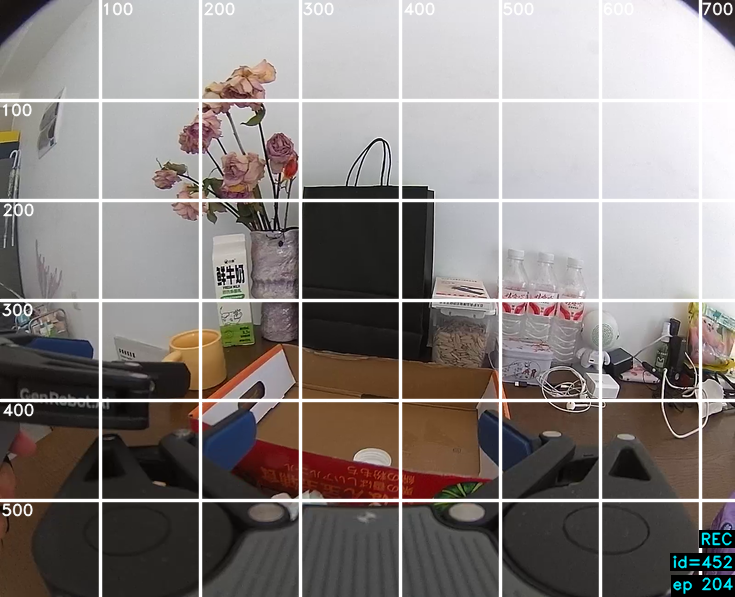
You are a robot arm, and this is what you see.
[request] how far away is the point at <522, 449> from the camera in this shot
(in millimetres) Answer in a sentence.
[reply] In this image, the depth of the point at <522, 449> is roughly 91 millimeters.
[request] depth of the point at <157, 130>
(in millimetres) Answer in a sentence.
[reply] The depth of the point at <157, 130> is 793 millimeters.
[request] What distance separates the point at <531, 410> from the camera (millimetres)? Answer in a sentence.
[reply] Relative to the camera, the point at <531, 410> sits at a depth of 476 millimeters.
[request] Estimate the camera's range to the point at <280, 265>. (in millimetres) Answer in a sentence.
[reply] In this image, the depth of the point at <280, 265> is roughly 660 millimeters.
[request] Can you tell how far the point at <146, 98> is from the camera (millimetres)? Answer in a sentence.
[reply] From the viewpoint of this photo, the point at <146, 98> is 773 millimeters away.
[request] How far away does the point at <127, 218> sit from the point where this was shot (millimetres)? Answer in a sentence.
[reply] Seen from the camera, the point at <127, 218> lies at a depth of 927 millimeters.
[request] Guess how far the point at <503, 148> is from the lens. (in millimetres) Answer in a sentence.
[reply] The picture puts the point at <503, 148> at a depth of 567 millimeters.
